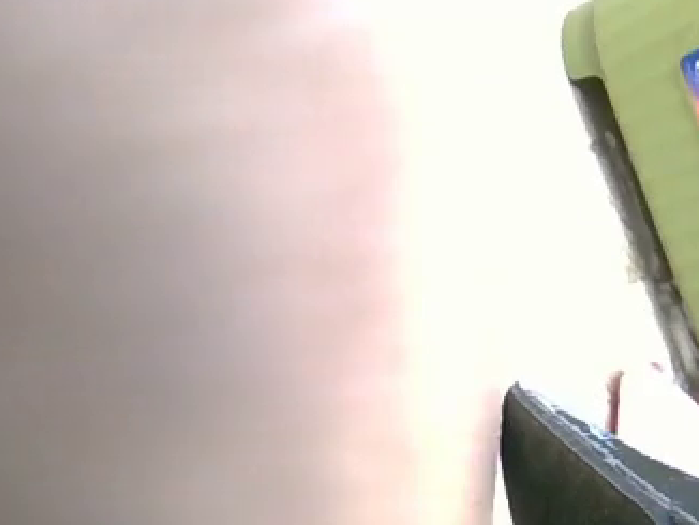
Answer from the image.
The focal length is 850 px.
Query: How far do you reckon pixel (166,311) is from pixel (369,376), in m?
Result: 0.091 m
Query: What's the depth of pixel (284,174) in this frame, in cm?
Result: 32.4 cm
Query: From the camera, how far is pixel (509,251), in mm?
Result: 415 mm
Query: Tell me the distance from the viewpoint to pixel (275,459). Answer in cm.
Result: 28.2 cm
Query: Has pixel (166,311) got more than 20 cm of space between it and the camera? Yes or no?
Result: Yes
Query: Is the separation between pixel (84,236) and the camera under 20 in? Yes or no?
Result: Yes
